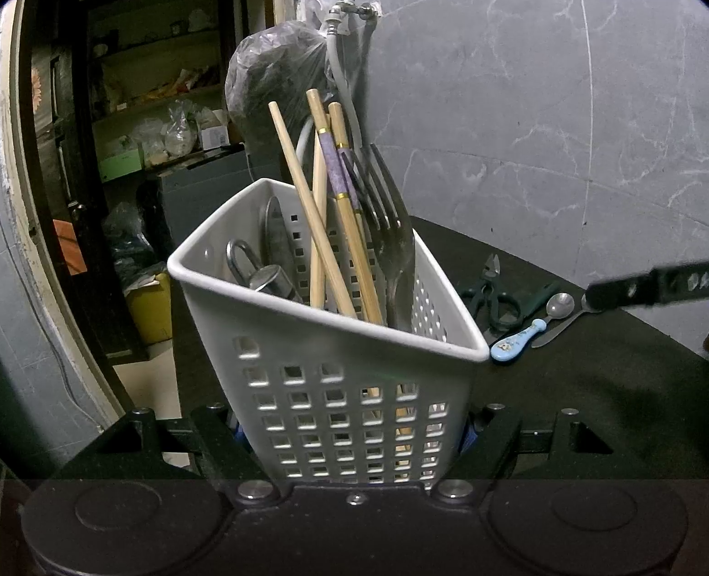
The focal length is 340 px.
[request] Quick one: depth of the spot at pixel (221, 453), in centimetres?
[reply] That's 7.2 cm.
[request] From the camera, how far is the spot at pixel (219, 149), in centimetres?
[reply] The spot at pixel (219, 149) sits about 163.5 cm away.
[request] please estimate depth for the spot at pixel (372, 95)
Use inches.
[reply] Estimated at 26.8 in.
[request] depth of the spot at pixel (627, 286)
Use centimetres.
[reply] 17.9 cm, roughly.
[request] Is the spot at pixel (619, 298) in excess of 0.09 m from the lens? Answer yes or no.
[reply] yes
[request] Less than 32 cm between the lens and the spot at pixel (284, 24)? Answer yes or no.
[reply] no
